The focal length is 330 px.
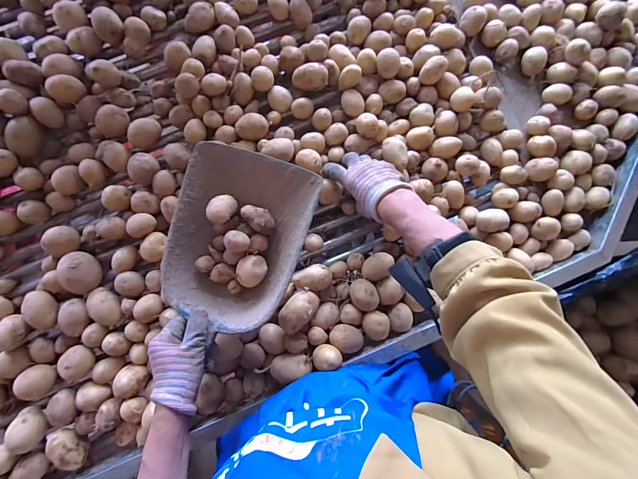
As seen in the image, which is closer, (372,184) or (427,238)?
(427,238)

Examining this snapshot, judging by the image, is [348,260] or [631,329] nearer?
[348,260]

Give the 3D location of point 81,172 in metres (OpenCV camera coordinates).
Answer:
(-0.381, -0.107, 0.527)

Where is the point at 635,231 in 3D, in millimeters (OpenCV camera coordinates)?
(725, -17, 752)

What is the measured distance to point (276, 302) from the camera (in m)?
0.433

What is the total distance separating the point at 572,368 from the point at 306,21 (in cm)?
62.7

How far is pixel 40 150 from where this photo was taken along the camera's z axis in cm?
55.2

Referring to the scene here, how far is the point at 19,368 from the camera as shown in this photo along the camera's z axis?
0.501m

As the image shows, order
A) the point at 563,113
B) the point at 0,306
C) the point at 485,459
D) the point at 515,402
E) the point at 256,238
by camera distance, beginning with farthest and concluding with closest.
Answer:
1. the point at 563,113
2. the point at 0,306
3. the point at 256,238
4. the point at 515,402
5. the point at 485,459

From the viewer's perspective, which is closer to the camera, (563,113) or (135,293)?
(135,293)

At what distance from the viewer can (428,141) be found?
56.1 cm

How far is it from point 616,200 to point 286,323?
0.586m

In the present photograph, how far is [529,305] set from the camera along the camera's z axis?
12.49 inches

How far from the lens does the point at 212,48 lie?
55.3 centimetres

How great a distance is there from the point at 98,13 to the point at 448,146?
611 mm

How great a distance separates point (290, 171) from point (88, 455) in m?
0.543

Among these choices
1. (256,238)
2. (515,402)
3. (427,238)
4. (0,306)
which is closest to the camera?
(515,402)

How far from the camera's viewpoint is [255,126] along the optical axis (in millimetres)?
544

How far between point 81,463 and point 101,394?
0.343ft

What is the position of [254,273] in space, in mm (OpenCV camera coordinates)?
(-89, 48, 456)

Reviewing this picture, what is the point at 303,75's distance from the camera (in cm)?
54.5

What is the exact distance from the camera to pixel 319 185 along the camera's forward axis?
0.432 m

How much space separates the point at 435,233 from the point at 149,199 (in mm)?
442
